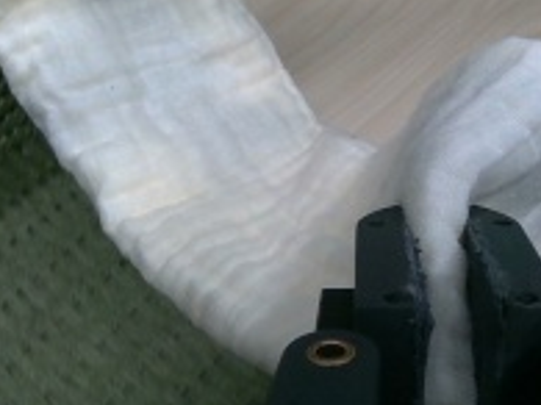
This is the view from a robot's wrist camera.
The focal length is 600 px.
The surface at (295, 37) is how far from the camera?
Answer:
425 millimeters
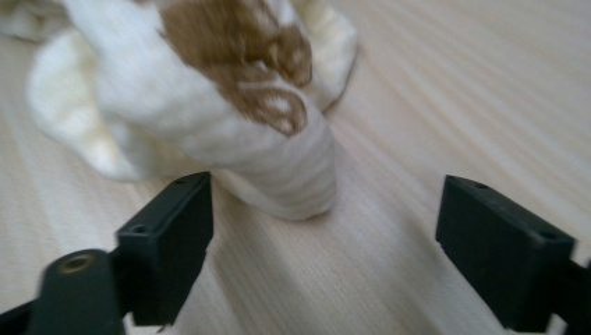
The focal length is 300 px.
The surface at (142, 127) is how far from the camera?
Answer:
60 millimeters
